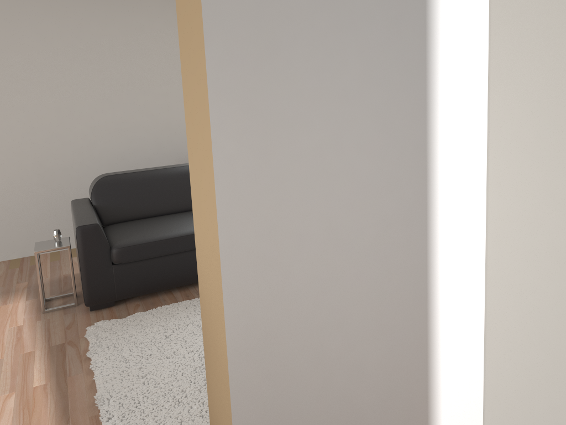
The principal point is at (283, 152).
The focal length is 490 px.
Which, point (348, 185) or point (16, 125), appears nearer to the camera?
point (348, 185)

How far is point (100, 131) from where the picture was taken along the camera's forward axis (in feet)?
16.0

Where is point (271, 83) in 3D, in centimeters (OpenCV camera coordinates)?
(-3, -18, 127)

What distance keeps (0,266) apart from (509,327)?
16.2 feet

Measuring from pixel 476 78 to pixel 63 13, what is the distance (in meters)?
4.20

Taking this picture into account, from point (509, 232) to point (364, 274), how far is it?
37.8 inches

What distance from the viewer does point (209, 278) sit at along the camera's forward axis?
1.38 meters

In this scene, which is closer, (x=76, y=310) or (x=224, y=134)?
(x=224, y=134)

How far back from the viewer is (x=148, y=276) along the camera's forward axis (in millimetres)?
3604

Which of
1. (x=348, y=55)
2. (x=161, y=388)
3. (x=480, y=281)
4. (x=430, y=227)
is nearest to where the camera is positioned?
(x=348, y=55)

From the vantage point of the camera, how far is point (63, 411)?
2.44 m

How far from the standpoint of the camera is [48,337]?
10.4 feet

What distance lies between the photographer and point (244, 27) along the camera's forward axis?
4.00ft

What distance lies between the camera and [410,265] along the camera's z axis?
1551 mm

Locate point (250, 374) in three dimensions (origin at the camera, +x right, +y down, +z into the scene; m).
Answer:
(-0.09, 0.62, 1.35)

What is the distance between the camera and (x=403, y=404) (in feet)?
5.27

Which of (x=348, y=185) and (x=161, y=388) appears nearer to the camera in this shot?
(x=348, y=185)

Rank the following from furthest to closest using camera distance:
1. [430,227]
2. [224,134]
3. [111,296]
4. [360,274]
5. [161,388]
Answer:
[111,296] > [161,388] > [430,227] > [360,274] > [224,134]

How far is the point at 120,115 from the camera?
16.2ft

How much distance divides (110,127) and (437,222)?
4.04 meters

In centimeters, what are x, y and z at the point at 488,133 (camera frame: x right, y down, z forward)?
(24, -2, 57)

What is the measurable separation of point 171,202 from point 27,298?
1.30 m

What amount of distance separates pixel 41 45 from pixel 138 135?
123cm
